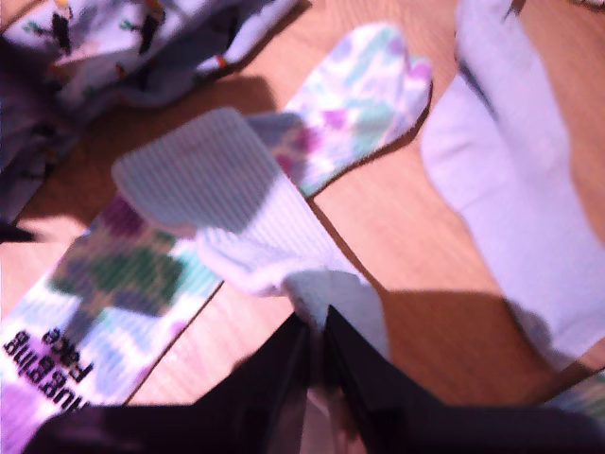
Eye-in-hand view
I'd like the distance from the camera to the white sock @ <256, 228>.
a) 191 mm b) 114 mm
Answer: a) 191 mm
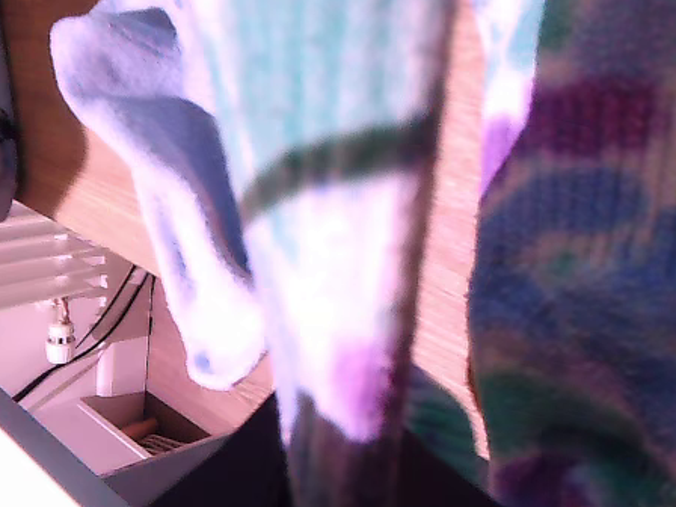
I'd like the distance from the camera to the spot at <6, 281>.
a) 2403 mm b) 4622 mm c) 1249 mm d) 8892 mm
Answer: c) 1249 mm
